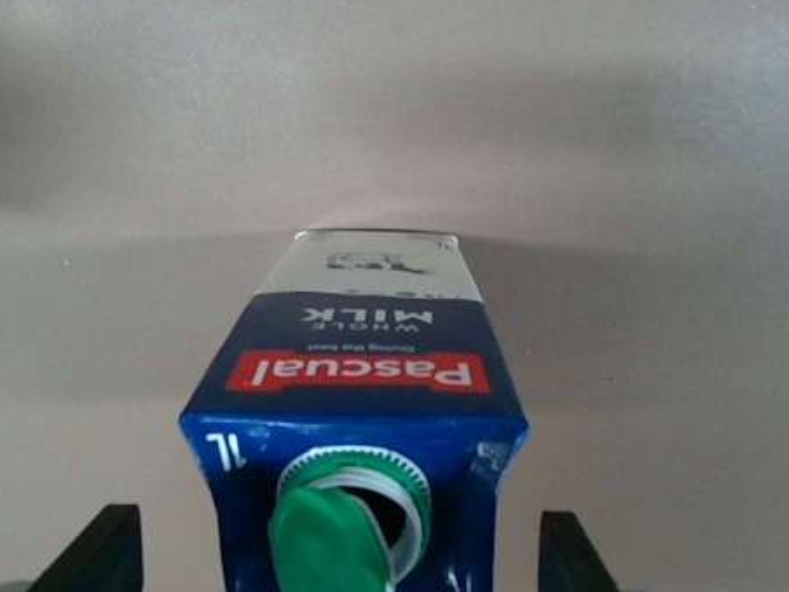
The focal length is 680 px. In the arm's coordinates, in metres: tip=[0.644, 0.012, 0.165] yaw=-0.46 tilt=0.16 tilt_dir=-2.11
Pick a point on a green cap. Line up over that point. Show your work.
Green cap: at (330, 559)
Going straight down, the gripper lands at: (366, 334)
Gap right in the image ≈ 0.002 m
Gap up in the image ≈ 0.025 m (as if seen from straight overhead; perspective puts the point's pixel below the landing spot)
Image right, in the arm's axes = (cos(yaw), sin(yaw)) = (cos(-0.46), sin(-0.46)) = (0.896, -0.444)
Image up, in the arm's axes = (-sin(yaw), cos(yaw)) = (0.444, 0.896)
Move = gap right × image right + gap up × image up = 0.002 × (0.896, -0.444) + 0.025 × (0.444, 0.896) = (0.013, 0.022) m
Target = tip + move = (0.644, 0.012) + (0.013, 0.022) = (0.657, 0.034) m
Length of the move = √(0.013² + 0.022²) = 0.026 m
Lined up to begin with (within 0.02 m)? 0.026 ≥ 0.02, so no
